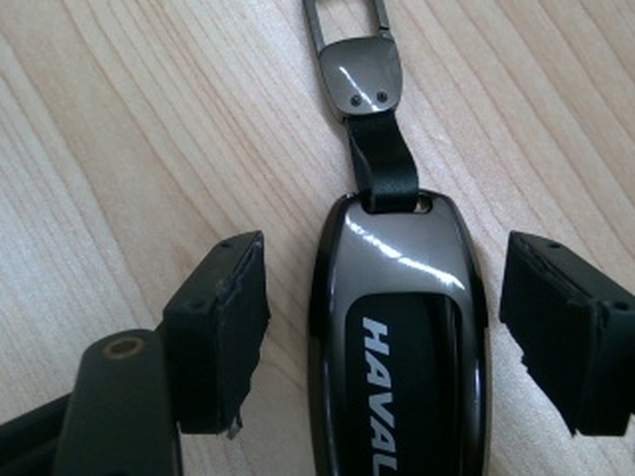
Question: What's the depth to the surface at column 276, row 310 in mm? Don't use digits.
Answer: one hundred ten millimetres

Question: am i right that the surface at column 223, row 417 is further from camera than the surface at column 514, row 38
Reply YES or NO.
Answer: NO

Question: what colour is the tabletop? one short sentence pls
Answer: The tabletop is light beige.

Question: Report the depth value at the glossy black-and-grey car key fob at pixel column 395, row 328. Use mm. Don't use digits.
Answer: ninety-eight millimetres

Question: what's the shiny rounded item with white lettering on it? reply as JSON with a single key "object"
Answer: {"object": "car key fob"}

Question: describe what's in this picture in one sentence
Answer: A glossy black and grey HAVAL car key fob with a short black strap and metal clip lies on a light wood-grain surface between two black gripper fingers.

